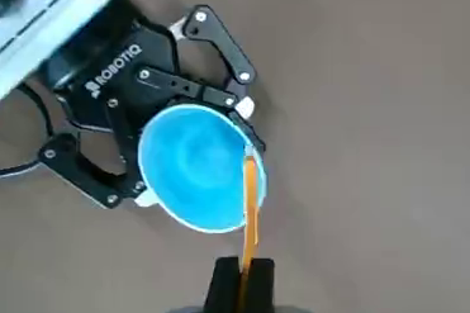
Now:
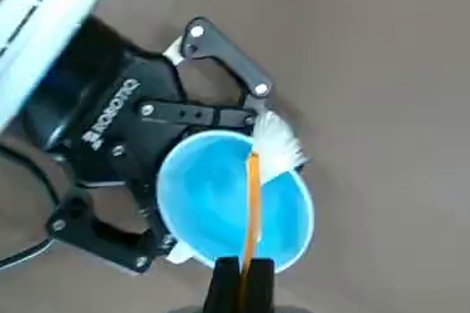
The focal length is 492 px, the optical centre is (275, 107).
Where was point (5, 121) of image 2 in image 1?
[32, 68]
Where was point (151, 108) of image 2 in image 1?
[148, 73]
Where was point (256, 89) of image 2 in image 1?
[240, 76]
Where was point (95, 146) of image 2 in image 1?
[94, 94]
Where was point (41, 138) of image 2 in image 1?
[51, 80]
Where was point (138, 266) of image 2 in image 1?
[109, 202]
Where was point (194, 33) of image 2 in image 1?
[198, 17]
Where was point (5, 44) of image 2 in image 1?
[46, 8]
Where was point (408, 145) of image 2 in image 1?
[362, 149]
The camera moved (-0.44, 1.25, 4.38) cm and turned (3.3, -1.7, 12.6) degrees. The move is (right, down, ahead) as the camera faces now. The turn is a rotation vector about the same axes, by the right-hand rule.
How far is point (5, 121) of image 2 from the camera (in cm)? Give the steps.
In image 1: (32, 68)
Lens distortion: small
Corrected for the turn = (32, 68) rotated by (-3.3, 1.7, -12.6) degrees = (50, 148)
Shift in x = 50 - 5 = 45 px
Pixels from centre = 50 - 275 = -225 px
Depth = (focal length · move right - pixels from centre · move ahead) / shift = (492 · (-0.44) - (-225) · 4.38) / 45 = (-216.48 - (-985.5)) / 45 = 769.02 / 45 = 17.1 cm
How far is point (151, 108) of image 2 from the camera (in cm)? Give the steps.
In image 1: (148, 73)
Lens distortion: small
Corrected for the turn = (148, 73) rotated by (-3.3, 1.7, -12.6) degrees = (162, 128)
Shift in y = 128 - 108 = 20 px
Pixels from centre = 128 - 107 = 21 px
Depth = (focal length · move down - pixels from centre · move ahead) / shift = (492 · 1.25 - 21 · 4.38) / 20 = (615 - 91.98) / 20 = 523.02 / 20 = 26.2 cm
